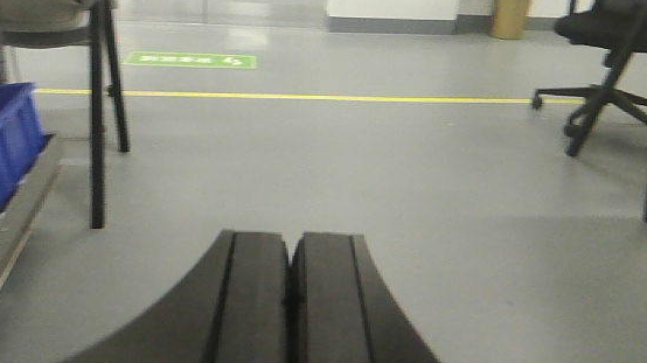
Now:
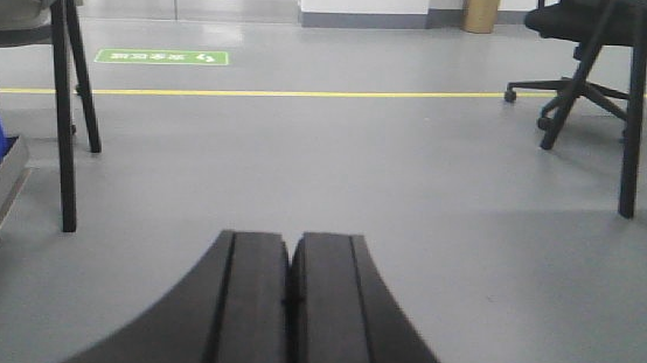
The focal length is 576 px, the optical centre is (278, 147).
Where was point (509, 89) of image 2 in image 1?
[536, 95]
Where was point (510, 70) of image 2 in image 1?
[538, 76]
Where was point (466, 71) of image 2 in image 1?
[493, 77]
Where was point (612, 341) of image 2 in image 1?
[632, 349]
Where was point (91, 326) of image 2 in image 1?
[118, 317]
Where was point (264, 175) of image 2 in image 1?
[288, 177]
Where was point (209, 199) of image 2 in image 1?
[234, 198]
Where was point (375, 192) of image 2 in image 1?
[397, 195]
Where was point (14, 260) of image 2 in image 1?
[47, 253]
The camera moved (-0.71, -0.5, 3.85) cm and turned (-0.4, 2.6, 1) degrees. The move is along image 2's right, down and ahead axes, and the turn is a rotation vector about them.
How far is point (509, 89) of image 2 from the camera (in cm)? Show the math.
In image 1: (536, 95)
Lens distortion: small
Without the rotation = (536, 95) rotated by (0.4, -2.6, -1) degrees = (504, 88)
Shift in x = 504 - 509 = -5 px, too small to triangulate
Depth ~ 297.9 cm
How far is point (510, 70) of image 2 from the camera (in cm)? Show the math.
In image 1: (538, 76)
Lens distortion: small
Without the rotation = (538, 76) rotated by (0.4, -2.6, -1) degrees = (506, 69)
Shift in x = 506 - 510 = -4 px, too small to triangulate
Depth ~ 346.4 cm
